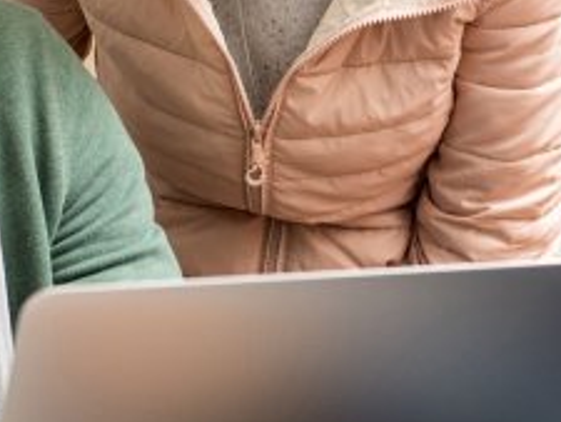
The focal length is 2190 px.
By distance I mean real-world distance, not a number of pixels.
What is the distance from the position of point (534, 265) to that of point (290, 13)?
88 cm

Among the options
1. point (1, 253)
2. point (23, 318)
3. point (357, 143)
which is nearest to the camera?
point (23, 318)

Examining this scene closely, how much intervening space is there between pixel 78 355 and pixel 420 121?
3.33 ft

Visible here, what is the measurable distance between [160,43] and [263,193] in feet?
0.54

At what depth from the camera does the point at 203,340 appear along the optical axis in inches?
40.3

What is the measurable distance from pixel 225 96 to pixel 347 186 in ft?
0.50

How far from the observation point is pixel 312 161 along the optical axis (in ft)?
6.40

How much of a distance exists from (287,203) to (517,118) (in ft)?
0.74

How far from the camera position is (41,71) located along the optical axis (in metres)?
1.63

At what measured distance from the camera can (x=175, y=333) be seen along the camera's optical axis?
1015 millimetres

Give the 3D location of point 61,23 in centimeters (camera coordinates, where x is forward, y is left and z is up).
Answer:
(205, 21, 18)

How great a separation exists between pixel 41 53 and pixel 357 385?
25.0 inches

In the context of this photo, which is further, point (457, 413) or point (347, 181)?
point (347, 181)

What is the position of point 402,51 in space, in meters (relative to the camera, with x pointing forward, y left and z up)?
(1.93, -0.11, 0.14)

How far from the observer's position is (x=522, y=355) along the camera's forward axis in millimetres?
1121

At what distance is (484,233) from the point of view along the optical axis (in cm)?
204

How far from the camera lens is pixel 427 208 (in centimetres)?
206

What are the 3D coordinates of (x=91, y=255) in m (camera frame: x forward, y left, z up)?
(1.61, 0.14, -0.03)

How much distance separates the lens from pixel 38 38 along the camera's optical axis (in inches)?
65.4

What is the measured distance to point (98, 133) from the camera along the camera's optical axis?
1641 mm

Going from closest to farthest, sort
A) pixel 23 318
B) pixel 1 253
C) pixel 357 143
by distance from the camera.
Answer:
pixel 23 318 → pixel 1 253 → pixel 357 143

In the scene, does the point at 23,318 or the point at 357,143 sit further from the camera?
the point at 357,143
